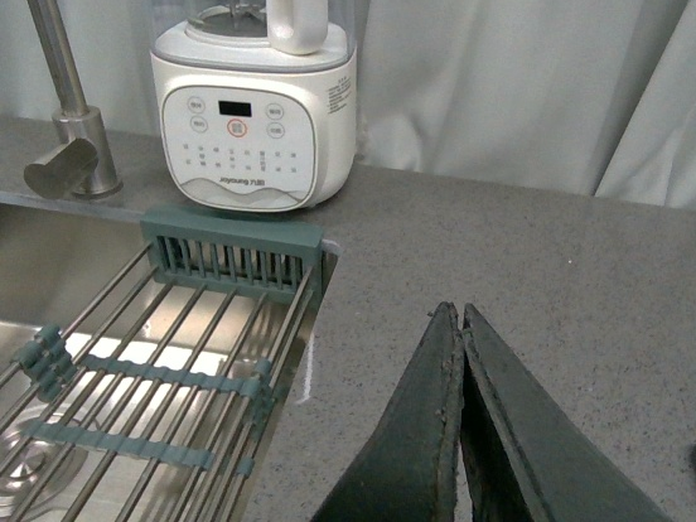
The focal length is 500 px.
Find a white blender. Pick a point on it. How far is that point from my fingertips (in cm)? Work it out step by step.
Where the fingertips would meet: pixel (454, 317), depth ≈ 10.2 cm
White blender: pixel (254, 52), depth ≈ 46.9 cm
Forward = object depth − fingertip depth = 46.9 − 10.2 = 36.7 cm
Right of the fingertips ≈ -15.0 cm
Down from the fingertips ≈ -18.1 cm
Total distance = √(forward² + right² + down²) = √(36.7² + (-15.0)² + (-18.1)²) = 43.6 cm
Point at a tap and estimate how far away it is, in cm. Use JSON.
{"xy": [80, 168], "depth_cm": 50.6}
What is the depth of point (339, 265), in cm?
49.8
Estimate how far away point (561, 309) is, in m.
0.47
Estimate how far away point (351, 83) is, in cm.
52.4
